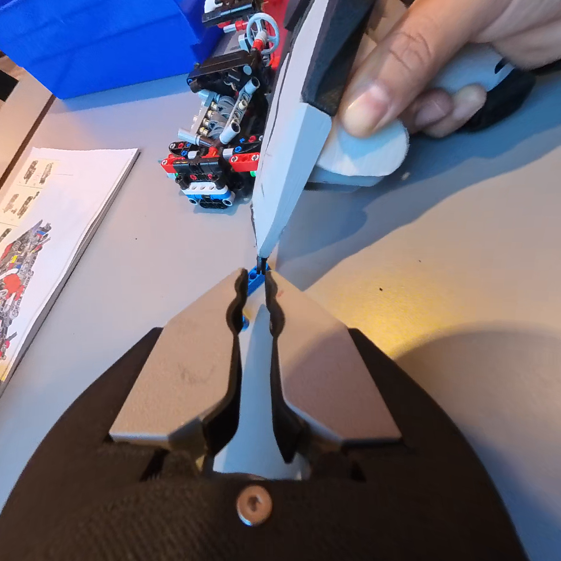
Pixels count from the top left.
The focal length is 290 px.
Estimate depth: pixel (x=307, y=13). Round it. 13cm.
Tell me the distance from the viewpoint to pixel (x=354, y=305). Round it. 16cm.
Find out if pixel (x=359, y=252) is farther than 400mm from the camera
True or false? False.
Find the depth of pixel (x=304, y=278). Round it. 18cm.
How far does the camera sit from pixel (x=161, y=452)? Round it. 6cm.
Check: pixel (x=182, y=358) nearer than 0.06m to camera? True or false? False.
